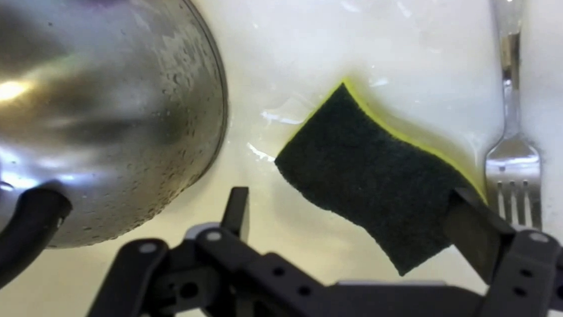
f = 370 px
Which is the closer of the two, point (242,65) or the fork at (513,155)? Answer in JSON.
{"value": "fork at (513,155)"}
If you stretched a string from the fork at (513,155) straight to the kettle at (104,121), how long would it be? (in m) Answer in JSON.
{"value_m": 0.22}
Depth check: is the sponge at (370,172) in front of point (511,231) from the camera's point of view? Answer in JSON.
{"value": false}
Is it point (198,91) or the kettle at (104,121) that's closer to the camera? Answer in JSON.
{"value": "kettle at (104,121)"}
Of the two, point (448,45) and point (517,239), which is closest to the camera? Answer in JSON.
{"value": "point (517,239)"}
